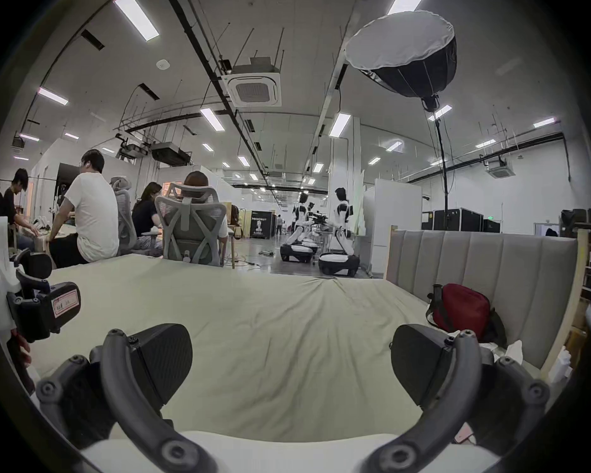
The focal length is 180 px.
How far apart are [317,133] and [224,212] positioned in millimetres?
5829

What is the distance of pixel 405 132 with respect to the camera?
545.2 centimetres

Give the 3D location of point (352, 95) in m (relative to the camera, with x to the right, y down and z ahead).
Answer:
(1.757, -4.332, 4.233)

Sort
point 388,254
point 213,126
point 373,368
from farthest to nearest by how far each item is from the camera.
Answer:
point 213,126 → point 388,254 → point 373,368

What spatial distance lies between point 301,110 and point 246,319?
21.737 ft

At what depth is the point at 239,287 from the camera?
80.0 cm

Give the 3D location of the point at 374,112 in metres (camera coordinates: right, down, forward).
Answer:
(2.733, -4.268, 4.864)

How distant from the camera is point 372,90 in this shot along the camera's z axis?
12.451 feet

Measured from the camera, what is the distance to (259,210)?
7.812m

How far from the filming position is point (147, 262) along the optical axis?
3.034ft

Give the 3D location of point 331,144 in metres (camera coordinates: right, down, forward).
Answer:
(1.378, -3.536, 6.260)

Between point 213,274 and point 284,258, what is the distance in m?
2.942

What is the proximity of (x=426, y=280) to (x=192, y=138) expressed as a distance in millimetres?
8476

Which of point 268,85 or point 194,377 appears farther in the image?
point 268,85

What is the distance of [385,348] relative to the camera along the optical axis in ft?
1.295

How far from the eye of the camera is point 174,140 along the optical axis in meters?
5.517

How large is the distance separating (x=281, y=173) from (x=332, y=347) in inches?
328.34

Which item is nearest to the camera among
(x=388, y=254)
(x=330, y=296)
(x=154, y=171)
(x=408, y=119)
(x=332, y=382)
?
(x=332, y=382)

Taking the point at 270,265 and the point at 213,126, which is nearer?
the point at 270,265

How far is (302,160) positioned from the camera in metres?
7.838

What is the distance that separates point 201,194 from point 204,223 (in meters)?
0.200

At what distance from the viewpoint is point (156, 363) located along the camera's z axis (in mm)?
50

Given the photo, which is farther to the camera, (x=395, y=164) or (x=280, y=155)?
(x=280, y=155)
